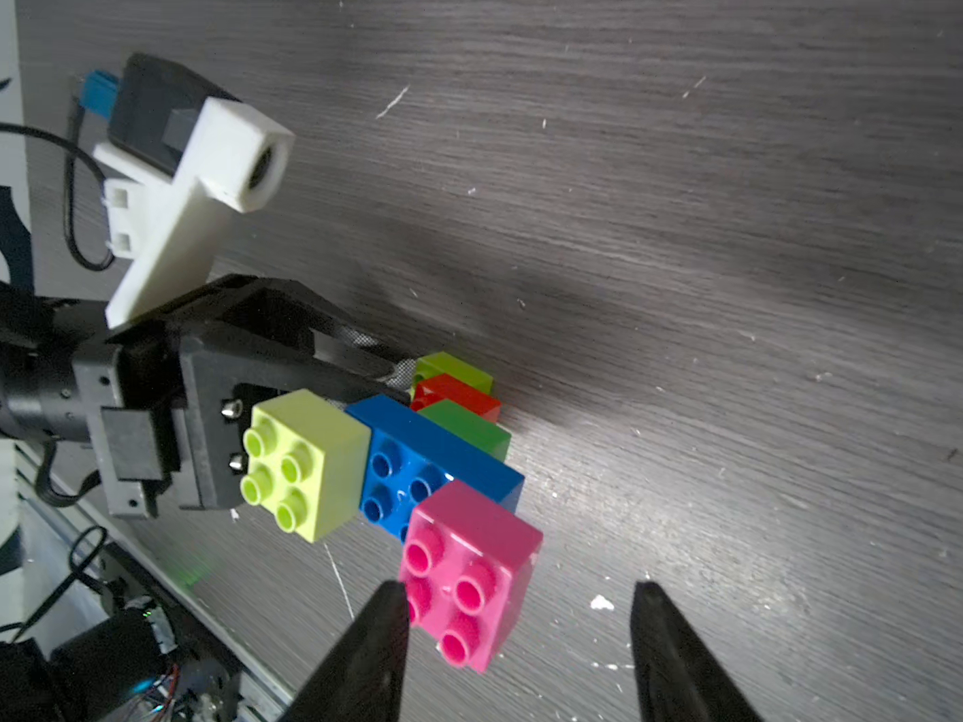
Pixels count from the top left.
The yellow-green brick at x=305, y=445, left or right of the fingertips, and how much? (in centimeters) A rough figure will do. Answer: left by 7
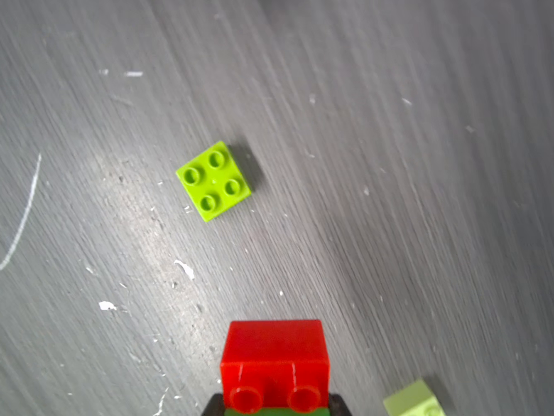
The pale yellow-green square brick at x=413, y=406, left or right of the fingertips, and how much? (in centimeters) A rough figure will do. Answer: right by 9
